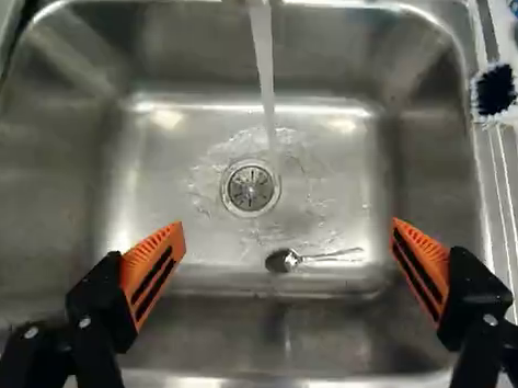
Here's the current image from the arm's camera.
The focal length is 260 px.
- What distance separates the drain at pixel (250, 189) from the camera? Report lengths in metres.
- 0.493 m
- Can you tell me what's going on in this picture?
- A gripper with two orange-and-black fingers is held over a metal sink where water is running near the drain and a spoon lies on the bottom.
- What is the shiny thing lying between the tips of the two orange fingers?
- A metal spoon.
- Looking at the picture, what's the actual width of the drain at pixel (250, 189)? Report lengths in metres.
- 0.099 m
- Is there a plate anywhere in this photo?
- No, there is no plate in view.
